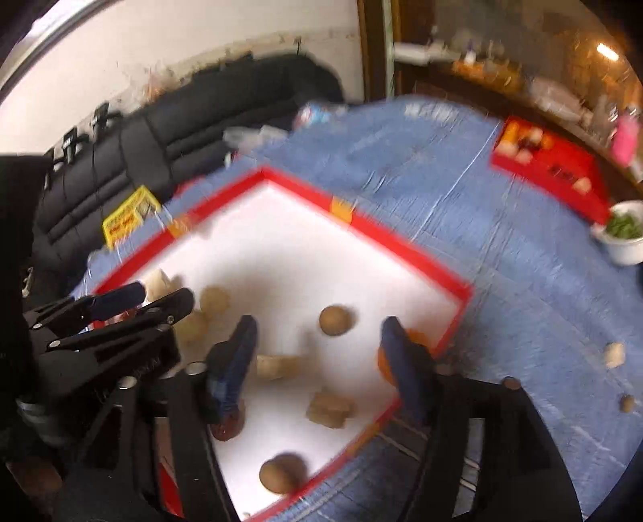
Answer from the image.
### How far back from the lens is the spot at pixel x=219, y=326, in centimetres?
Maybe 17.8 centimetres.

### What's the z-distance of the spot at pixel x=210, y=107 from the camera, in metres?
It's about 0.816 metres away.

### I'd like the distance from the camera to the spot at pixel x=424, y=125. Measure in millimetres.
Maybe 372 millimetres.

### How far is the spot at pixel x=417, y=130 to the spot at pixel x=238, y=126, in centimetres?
That's roughly 82.8 centimetres.

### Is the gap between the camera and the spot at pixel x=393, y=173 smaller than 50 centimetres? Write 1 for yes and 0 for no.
1

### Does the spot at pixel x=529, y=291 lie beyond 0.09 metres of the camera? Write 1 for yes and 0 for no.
1

